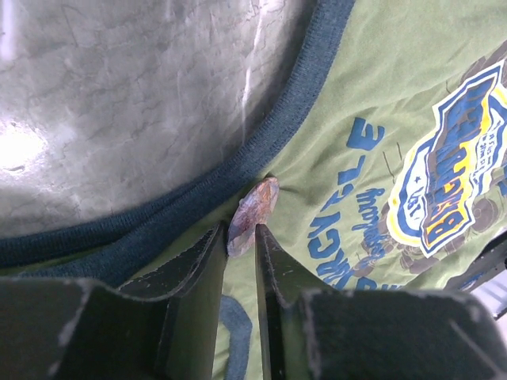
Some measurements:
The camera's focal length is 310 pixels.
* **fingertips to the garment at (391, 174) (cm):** 11.6
